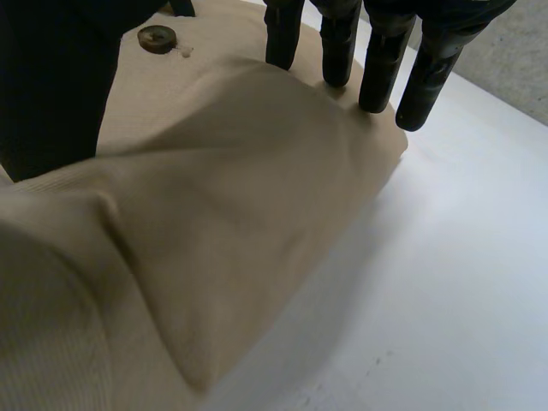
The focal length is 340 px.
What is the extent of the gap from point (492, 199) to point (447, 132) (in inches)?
3.84

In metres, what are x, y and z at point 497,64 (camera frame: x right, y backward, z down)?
(0.337, -0.495, -0.205)

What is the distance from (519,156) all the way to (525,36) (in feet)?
0.643

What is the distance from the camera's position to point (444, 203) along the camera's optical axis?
0.317 meters

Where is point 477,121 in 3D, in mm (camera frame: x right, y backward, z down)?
(262, -424, -103)

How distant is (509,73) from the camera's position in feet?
1.606

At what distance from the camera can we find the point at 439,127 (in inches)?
15.45

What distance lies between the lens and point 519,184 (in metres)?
0.364

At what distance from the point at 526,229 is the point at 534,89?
27.9 cm

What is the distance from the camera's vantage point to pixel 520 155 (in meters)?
0.401

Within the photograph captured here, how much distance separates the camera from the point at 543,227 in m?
0.329

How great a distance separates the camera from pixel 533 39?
46.2cm

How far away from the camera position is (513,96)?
49.6cm

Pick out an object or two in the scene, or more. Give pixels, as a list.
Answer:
- small dark round button (158, 38)
